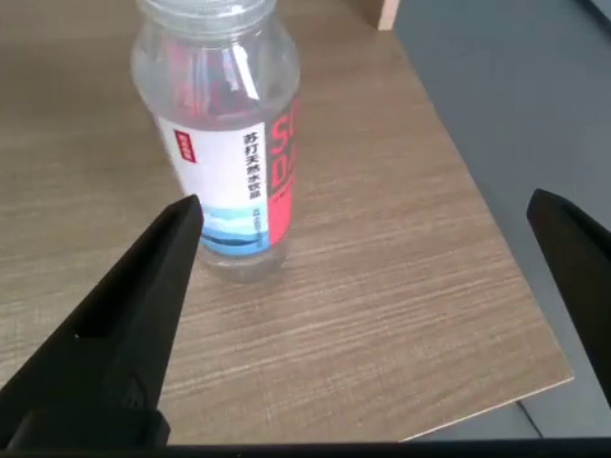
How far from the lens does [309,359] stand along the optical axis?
0.23 meters

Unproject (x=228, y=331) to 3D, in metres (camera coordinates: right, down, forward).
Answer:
(-0.042, 0.057, 0.230)

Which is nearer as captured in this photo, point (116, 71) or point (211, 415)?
point (211, 415)

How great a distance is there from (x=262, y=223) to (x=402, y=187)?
0.13 meters

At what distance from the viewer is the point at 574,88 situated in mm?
1517

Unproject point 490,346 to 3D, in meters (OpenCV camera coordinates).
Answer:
(0.109, 0.069, 0.234)

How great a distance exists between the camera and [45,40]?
1.071 feet

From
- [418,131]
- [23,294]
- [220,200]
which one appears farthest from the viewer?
[418,131]

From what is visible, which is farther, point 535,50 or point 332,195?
point 535,50

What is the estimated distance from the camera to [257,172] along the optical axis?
0.16m

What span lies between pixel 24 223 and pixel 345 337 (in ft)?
0.66

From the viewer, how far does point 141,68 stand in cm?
13.7

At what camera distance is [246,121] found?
0.14 m

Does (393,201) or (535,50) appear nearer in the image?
(393,201)

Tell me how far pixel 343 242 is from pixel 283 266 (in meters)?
0.04

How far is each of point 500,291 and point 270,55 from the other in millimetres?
205

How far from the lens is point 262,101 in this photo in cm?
13.9

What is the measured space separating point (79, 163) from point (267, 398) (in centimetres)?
19.2

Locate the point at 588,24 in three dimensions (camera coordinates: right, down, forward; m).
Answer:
(1.278, -0.923, 1.750)

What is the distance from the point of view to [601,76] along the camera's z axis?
5.139 ft

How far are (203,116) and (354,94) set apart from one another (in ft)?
0.69

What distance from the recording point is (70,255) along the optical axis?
0.24 meters

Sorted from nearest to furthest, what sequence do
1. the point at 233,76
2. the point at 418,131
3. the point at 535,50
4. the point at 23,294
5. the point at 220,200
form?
the point at 233,76 < the point at 220,200 < the point at 23,294 < the point at 418,131 < the point at 535,50
